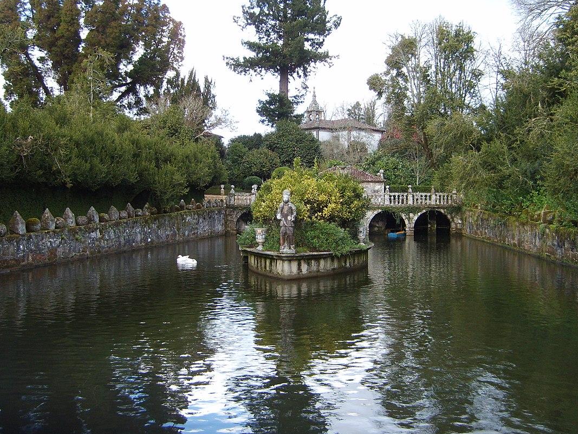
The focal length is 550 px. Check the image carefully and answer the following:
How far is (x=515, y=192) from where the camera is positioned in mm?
26447

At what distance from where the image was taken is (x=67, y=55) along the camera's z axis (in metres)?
42.1

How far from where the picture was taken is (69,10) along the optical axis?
41.8 metres

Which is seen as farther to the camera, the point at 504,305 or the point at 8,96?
the point at 8,96

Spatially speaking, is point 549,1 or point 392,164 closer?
point 549,1

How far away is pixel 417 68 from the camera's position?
1676 inches

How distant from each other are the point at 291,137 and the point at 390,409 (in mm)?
40586

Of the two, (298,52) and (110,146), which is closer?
(110,146)

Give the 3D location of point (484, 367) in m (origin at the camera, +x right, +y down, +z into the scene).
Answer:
(3.30, 2.52, 9.29)

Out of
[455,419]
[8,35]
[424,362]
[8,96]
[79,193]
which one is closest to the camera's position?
[455,419]

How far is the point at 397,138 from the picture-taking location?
177 ft

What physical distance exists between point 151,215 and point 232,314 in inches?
673

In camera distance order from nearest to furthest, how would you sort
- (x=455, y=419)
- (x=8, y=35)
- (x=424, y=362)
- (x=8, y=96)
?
(x=455, y=419), (x=424, y=362), (x=8, y=35), (x=8, y=96)

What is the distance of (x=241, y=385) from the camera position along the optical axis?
847 cm

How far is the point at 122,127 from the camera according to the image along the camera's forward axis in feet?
98.7

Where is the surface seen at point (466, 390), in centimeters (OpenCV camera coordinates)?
(265, 259, 826)

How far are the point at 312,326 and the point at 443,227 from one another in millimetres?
31276

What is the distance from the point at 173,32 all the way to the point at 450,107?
25.2 m

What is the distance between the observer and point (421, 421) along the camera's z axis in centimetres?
722

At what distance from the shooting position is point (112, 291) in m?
15.8

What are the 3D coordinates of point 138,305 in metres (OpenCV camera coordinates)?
(-3.79, 2.23, 13.92)

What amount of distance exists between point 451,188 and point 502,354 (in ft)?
82.3

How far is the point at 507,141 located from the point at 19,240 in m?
22.6
